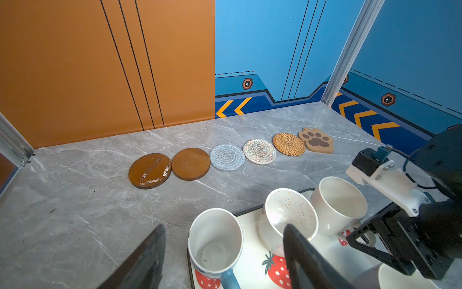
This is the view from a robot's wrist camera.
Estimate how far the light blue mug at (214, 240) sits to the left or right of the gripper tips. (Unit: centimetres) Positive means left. 1.8
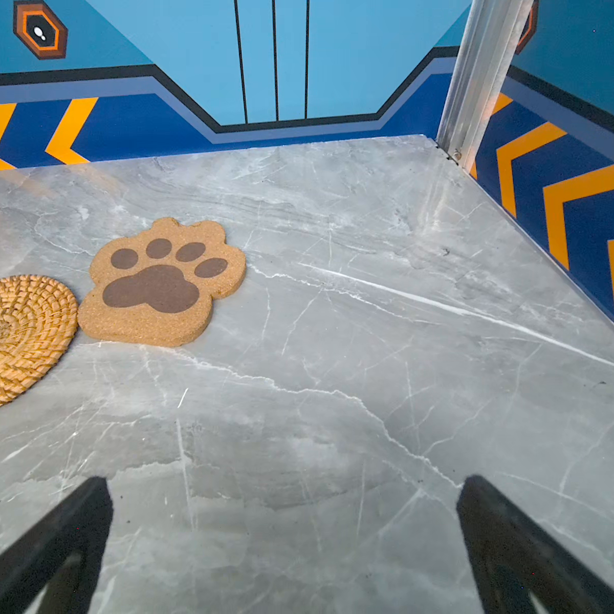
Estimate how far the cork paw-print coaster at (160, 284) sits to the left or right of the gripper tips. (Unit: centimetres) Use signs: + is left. 9.0
